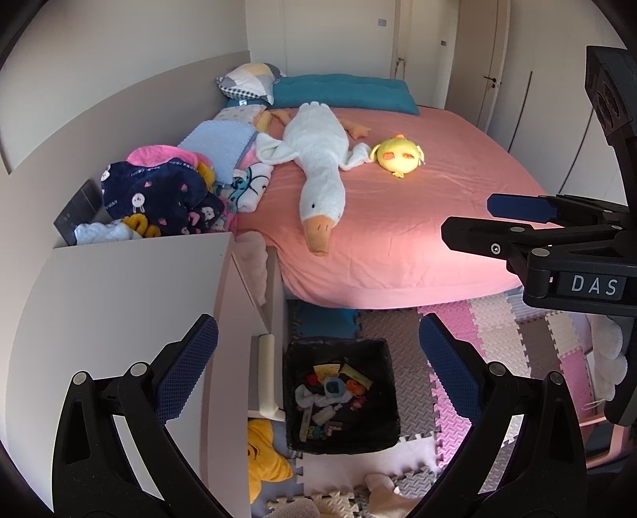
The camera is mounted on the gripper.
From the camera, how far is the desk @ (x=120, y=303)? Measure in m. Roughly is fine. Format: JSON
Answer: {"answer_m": 0.24}
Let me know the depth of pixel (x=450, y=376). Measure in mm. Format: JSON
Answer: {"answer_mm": 74}
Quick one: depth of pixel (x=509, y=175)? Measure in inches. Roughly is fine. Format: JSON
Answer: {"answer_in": 39}
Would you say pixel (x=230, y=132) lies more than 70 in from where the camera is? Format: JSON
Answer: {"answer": false}
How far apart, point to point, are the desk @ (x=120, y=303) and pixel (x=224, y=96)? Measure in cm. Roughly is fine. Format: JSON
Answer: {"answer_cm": 172}
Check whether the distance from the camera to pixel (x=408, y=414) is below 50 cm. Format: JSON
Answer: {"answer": false}
